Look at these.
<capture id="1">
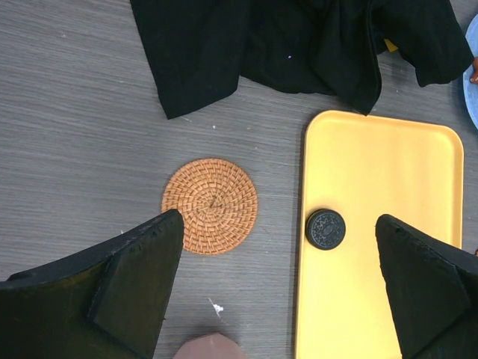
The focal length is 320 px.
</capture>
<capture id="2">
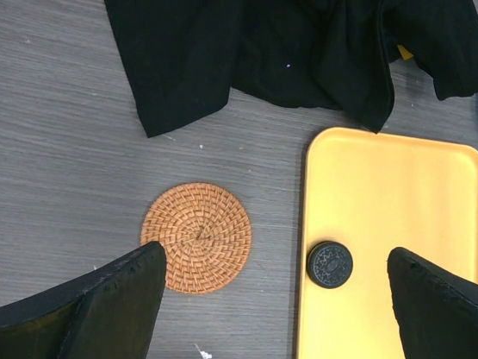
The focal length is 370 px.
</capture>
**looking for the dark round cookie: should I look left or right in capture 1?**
right

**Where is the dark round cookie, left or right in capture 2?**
right

